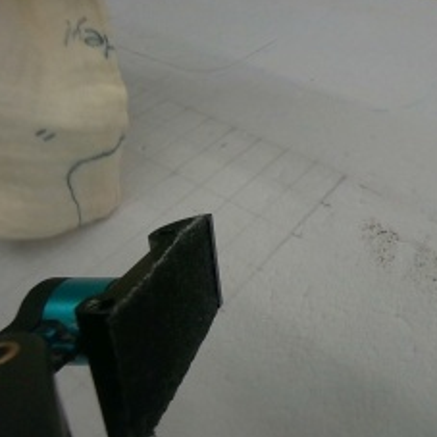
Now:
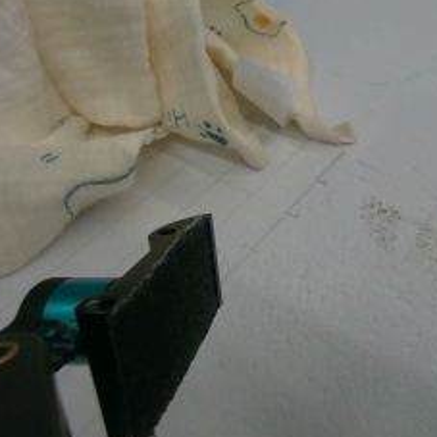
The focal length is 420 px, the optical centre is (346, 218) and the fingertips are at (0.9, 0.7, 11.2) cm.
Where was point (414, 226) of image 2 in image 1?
[412, 246]
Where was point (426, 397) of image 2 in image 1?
[421, 410]
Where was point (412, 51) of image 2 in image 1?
[412, 78]
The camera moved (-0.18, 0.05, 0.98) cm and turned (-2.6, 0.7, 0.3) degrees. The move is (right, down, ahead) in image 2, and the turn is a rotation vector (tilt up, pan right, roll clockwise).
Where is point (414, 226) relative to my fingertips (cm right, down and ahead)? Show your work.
Same point in image 1: (412, 246)
Lens distortion: small
With the camera's turn undone = (412, 246) rotated by (2.6, -0.7, -0.3) degrees = (407, 227)
Shift in x = 407 - 414 = -7 px, too small to triangulate
Estimated depth ≈ 18.0 cm
Right of the camera = (x - centre x) · depth / focal length = (414 - 346) · 18.0 / 420 = 2.9 cm
Down from the camera = (y - centre y) · depth / focal length = (226 - 218) · 18.0 / 420 = 0.3 cm
Offset = (right, down, depth) - fingertips = (2.9, 0.3, 18.0) - (0.9, 0.7, 11.2) = (2.0, -0.4, 6.8) cm
Between the fingers? no
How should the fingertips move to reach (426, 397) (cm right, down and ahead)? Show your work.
Same point in image 1: (421, 410)
Lens distortion: small
With the camera's turn undone = (421, 410) rotated by (2.6, -0.7, -0.3) degrees = (415, 387)
Shift in x = 415 - 426 = -11 px
Pixels from centre = 415 - 346 = 69 px
Depth = (focal length · move right - pixels from centre · move ahead) / shift = (420 · (-0.18) - 69 · 0.98) / (-11) = (-75.6 - 67.62) / (-11) = -143.22 / (-11) = 13.0 cm
Right of the camera = (x - centre x) · depth / focal length = (426 - 346) · 13.0 / 420 = 2.5 cm
Down from the camera = (y - centre y) · depth / focal length = (397 - 218) · 13.0 / 420 = 5.5 cm
Offset = (right, down, depth) - fingertips = (2.5, 5.5, 13.0) - (0.9, 0.7, 11.2) = (1.6, 4.8, 1.8) cm
Between the fingers? no
